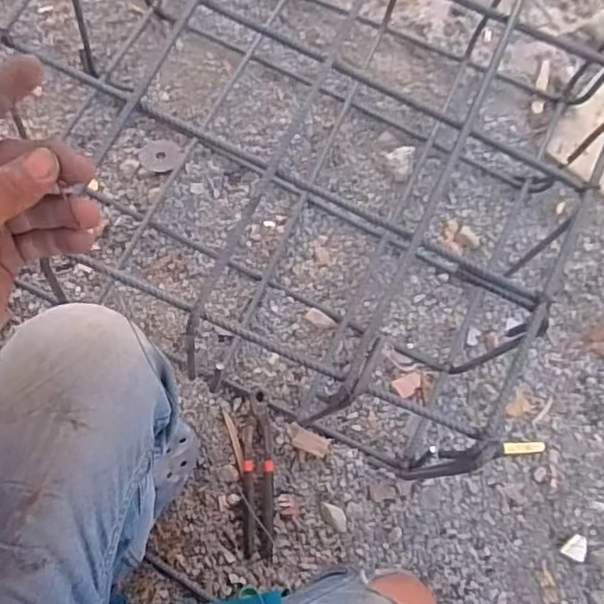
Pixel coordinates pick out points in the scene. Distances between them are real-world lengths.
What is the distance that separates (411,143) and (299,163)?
18.0 centimetres

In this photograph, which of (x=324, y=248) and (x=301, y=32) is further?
(x=301, y=32)

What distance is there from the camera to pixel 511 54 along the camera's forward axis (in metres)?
1.14

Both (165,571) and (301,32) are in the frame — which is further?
(301,32)

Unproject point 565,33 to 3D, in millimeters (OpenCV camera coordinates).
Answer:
(431, -440, 1184)

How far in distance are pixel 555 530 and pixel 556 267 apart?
39.7 centimetres

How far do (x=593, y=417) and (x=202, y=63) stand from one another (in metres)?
0.82

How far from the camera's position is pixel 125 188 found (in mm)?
950

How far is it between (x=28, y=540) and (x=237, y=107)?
810 millimetres

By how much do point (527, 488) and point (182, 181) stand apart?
0.68 meters

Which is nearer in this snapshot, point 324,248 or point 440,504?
point 440,504

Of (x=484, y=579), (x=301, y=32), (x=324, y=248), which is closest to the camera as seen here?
(x=484, y=579)

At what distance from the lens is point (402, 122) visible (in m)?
1.06

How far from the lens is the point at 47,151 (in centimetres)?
31.3

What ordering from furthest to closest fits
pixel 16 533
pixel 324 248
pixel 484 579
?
pixel 324 248
pixel 484 579
pixel 16 533

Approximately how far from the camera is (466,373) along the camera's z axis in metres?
0.94

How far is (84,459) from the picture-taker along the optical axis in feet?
1.29

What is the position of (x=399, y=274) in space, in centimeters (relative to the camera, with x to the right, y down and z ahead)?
(14.1, -3.5, 98.1)

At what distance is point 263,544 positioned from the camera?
31.21 inches

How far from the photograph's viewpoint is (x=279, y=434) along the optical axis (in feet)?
2.77

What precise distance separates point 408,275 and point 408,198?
12.2 centimetres

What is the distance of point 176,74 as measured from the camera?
104.5cm

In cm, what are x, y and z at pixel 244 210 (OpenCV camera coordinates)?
(-9.4, -13.4, 96.8)
